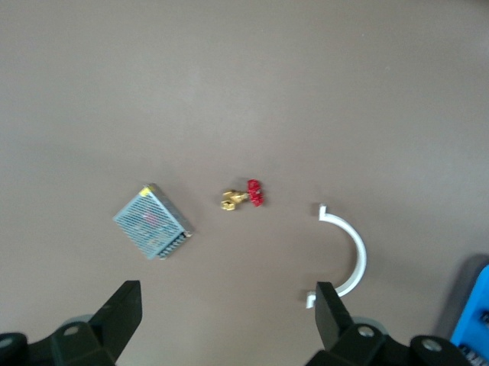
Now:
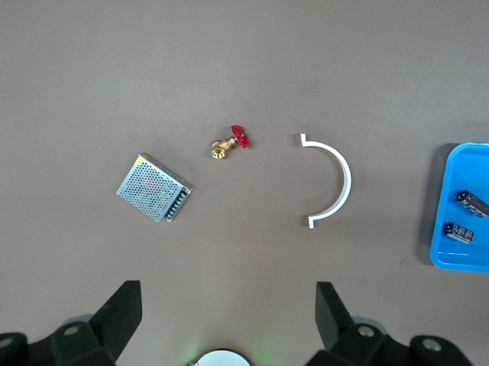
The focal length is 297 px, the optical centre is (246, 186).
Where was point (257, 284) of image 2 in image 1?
[238, 349]
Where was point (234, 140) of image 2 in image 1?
[248, 195]
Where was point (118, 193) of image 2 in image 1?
[115, 219]
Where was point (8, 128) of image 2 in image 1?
[25, 126]
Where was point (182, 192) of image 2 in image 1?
[181, 234]
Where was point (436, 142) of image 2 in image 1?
[471, 248]
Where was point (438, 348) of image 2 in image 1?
on the gripper
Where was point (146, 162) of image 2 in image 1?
[151, 196]
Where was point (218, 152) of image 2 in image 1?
[228, 203]
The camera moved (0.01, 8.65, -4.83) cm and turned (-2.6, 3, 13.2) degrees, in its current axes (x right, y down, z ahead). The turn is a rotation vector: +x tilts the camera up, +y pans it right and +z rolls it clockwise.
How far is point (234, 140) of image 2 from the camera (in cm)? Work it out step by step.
Match in image 1: (248, 195)
Lens distortion: small
Without the rotation = (248, 195) rotated by (2.6, -3, -13.2) degrees = (233, 183)
Shift in y = 183 − 140 = 43 px
Pixels from centre = 183 − 186 = -3 px
Depth = (focal length × move down − pixels from centre × move ahead) / shift = (297 × 8.65 − (-3) × (-4.83)) / 43 = (2569.05 − 14.49) / 43 = 2554.56 / 43 = 59.4 cm
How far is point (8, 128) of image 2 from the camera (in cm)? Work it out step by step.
Match in image 1: (25, 126)
Lens distortion: small
Without the rotation = (25, 126) rotated by (2.6, -3, -13.2) degrees = (-12, 166)
Shift in y = 166 − 128 = 38 px
Pixels from centre = 166 − 186 = -20 px
Depth = (focal length × move down − pixels from centre × move ahead) / shift = (297 × 8.65 − (-20) × (-4.83)) / 38 = (2569.05 − 96.6) / 38 = 2472.45 / 38 = 65.1 cm
